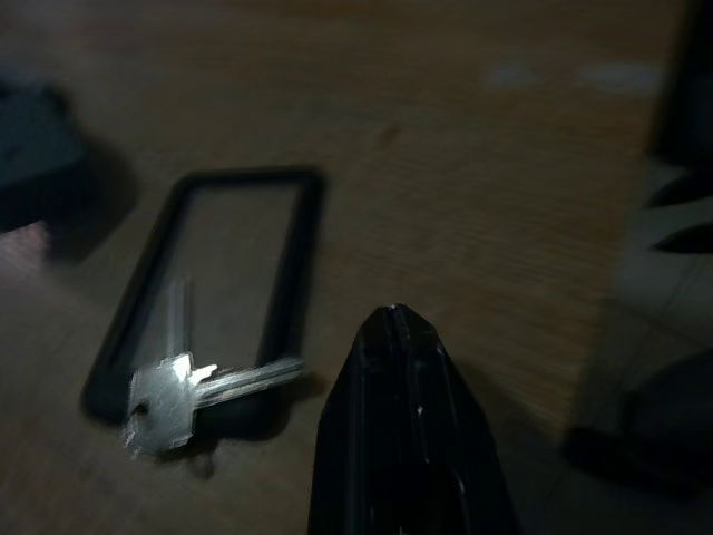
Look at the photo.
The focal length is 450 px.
Input: Checking: how far is point 128,509 from my camera right now?
Output: Around 12.6 cm.
Input: what is distance of point 373,167 to the camera
Output: Around 18.4 cm.
Input: How far away from the viewer does point 562,463 sit?
Output: Around 10.5 cm.
Input: Depth-wise, point 84,493 or point 186,235: which comes first?
Output: Point 84,493.
